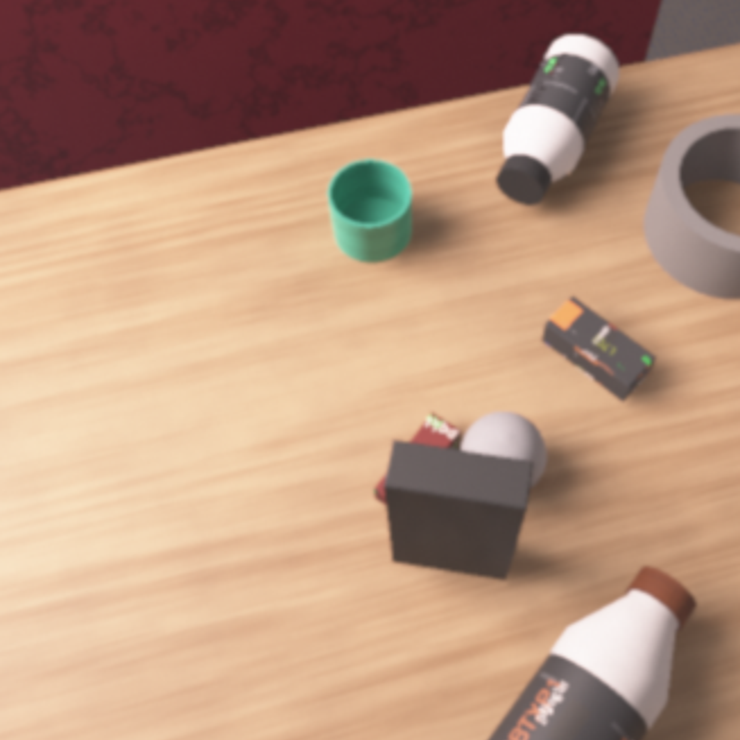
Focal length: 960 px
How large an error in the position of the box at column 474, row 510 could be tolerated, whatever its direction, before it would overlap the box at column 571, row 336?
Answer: 9.9 cm
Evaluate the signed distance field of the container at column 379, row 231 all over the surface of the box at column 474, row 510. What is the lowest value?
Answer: 15.6 cm
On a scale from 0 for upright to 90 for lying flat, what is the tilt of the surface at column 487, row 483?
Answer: 90°
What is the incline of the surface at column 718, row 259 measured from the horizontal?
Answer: 89°
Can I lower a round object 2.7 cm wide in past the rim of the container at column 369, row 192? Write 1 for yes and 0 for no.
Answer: 1
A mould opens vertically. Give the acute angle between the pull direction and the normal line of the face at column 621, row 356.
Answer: 0°
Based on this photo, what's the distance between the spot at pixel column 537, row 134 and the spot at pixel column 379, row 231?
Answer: 10.8 cm
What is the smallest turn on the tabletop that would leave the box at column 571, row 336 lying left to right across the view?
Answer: 43°
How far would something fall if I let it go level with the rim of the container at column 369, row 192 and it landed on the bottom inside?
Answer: 3.3 cm
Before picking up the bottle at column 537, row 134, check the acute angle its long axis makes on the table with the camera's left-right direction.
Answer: 63°
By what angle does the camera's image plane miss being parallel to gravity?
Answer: 63°
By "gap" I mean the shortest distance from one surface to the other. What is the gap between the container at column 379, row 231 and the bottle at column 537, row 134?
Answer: 5.1 cm
